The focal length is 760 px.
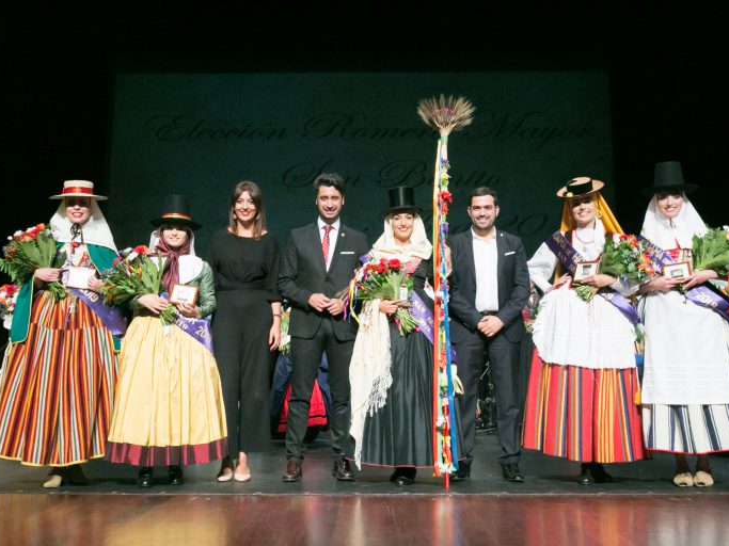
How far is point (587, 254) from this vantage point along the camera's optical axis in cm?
408

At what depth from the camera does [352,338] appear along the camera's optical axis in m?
3.99

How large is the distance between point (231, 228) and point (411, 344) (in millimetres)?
1162

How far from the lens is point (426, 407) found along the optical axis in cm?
382

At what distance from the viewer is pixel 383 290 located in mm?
3858

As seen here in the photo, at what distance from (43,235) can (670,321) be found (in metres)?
3.32

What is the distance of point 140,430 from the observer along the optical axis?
3.78 metres

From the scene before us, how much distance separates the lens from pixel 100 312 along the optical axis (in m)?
4.05

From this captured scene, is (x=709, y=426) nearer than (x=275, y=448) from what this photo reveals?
Yes

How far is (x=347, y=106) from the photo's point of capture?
24.4 feet

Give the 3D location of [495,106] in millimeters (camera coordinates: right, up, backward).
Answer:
(1273, 1619, -7365)

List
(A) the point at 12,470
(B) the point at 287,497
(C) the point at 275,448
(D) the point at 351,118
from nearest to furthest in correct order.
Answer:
(B) the point at 287,497, (A) the point at 12,470, (C) the point at 275,448, (D) the point at 351,118

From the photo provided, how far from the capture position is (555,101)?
24.0 feet

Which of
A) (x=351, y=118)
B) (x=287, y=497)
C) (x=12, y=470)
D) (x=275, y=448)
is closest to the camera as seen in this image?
(x=287, y=497)

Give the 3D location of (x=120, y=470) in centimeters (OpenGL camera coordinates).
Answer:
(-143, -116, -449)

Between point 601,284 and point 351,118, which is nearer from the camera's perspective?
point 601,284

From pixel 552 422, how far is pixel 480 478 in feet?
1.60

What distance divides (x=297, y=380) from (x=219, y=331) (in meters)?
0.48

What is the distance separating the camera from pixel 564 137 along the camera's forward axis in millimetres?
7323

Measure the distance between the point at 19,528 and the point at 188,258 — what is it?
1.61 meters

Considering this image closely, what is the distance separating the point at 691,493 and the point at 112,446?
2.82 meters

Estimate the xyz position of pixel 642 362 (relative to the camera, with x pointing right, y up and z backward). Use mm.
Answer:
(1508, -484, -4113)

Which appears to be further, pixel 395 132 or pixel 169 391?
pixel 395 132
